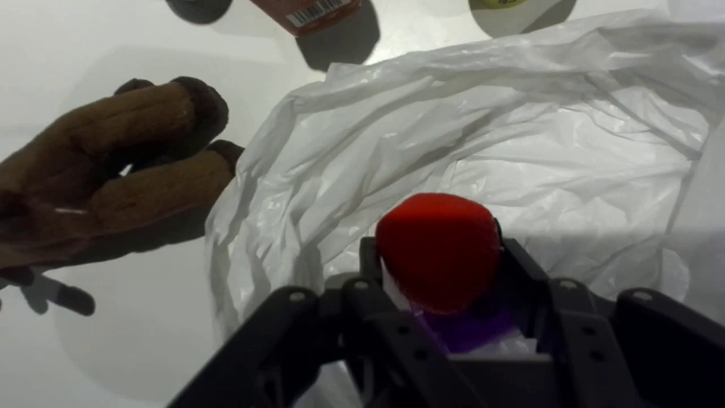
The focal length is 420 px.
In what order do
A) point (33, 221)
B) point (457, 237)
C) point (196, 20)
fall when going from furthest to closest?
1. point (196, 20)
2. point (33, 221)
3. point (457, 237)

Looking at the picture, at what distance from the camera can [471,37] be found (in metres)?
0.216

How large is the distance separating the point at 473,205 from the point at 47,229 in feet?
0.605

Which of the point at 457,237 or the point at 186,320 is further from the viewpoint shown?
the point at 186,320

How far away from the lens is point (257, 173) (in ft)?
0.695

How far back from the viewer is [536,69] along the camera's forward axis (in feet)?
0.558

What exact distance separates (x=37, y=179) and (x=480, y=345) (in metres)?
0.216

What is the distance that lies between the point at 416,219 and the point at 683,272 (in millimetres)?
153

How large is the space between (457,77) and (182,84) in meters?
0.145

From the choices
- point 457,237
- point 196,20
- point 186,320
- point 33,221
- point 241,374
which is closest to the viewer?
point 241,374

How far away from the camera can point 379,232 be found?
0.501 feet

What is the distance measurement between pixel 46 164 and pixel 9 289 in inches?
6.82

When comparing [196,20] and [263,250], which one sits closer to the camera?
[263,250]

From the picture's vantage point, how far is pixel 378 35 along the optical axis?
226 mm

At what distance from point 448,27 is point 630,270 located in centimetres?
15.7

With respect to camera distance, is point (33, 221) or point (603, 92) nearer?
point (33, 221)

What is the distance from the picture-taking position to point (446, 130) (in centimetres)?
19.7

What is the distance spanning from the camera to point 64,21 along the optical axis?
0.858 ft

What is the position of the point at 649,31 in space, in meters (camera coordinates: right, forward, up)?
(0.103, 0.149, 0.063)

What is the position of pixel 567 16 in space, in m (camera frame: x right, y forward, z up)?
(0.101, 0.207, 0.095)

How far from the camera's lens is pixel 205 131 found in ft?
0.781

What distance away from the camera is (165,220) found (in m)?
0.264

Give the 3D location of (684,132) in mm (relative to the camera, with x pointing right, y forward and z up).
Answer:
(151, 196, 35)
